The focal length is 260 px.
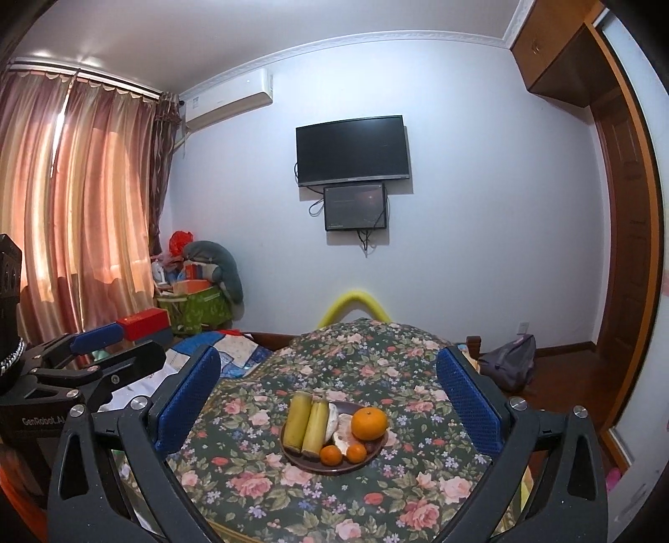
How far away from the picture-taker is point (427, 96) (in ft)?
4.427

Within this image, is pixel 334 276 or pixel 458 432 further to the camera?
pixel 334 276

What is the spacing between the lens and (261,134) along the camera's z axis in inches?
67.59

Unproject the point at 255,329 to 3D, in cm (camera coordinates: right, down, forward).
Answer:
(-57.4, 42.5, 201.4)

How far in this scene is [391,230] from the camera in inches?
63.15

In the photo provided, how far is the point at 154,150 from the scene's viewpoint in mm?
1700

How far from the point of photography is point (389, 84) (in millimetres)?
1401

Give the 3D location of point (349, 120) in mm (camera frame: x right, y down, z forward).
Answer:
(150, -1021, 1463)

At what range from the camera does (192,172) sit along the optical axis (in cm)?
194.1

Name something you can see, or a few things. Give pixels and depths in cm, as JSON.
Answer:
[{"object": "large orange", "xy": [368, 423], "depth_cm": 39.0}]

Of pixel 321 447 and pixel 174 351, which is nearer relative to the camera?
pixel 321 447

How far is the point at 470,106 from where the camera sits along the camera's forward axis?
4.190ft

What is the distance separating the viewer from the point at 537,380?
3.922ft

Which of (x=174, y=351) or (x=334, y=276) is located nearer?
(x=174, y=351)

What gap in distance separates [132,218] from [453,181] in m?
2.321

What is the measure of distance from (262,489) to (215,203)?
6.693ft

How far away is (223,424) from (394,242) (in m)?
1.438

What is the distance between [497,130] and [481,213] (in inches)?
24.66
